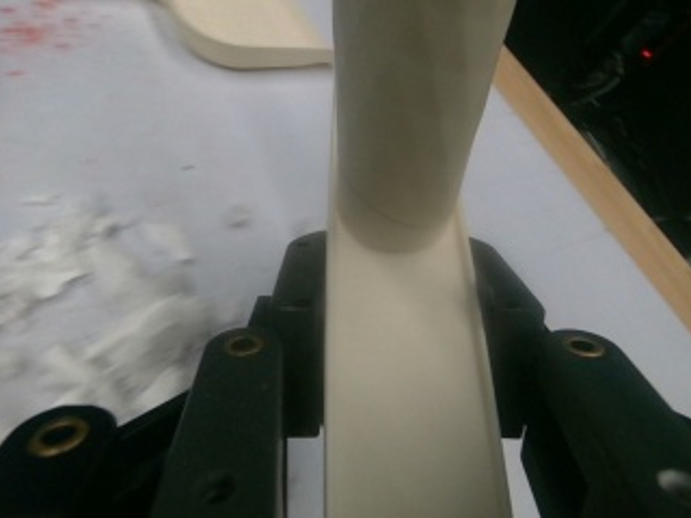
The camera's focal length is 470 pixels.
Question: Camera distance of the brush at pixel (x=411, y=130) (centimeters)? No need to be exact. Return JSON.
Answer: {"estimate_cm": 8}

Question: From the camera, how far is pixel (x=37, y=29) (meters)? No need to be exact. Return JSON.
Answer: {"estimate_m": 0.26}

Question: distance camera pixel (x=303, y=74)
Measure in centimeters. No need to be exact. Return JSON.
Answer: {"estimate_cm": 31}

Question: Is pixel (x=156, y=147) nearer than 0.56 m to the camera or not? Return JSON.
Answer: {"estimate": true}

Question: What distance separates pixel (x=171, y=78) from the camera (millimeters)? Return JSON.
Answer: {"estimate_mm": 271}

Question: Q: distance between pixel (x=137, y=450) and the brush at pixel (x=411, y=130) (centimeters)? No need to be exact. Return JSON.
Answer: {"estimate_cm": 6}

